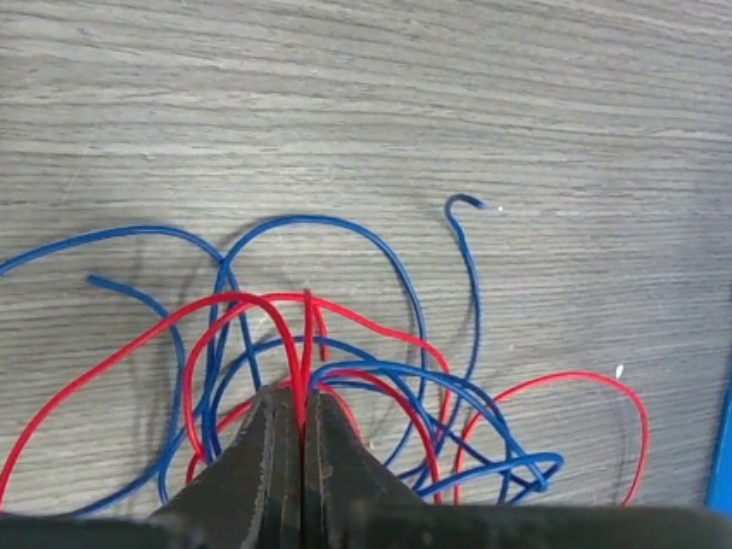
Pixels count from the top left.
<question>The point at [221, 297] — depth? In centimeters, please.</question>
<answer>16.1</answer>
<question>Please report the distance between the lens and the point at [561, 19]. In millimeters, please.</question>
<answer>217</answer>
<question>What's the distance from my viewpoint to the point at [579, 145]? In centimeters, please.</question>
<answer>23.3</answer>
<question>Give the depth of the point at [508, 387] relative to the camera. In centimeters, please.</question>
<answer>24.0</answer>
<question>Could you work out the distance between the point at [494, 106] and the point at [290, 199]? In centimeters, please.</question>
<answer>7.2</answer>
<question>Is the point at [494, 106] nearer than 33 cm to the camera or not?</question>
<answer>yes</answer>
